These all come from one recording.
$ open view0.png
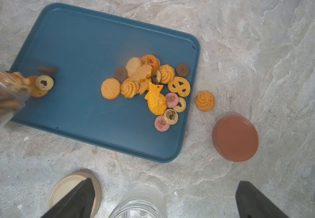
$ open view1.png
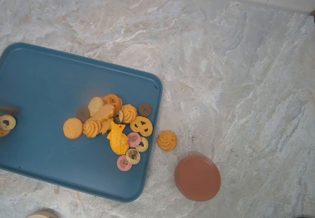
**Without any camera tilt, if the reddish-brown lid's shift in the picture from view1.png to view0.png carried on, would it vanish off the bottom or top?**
Top.

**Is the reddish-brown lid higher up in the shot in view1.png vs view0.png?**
No.

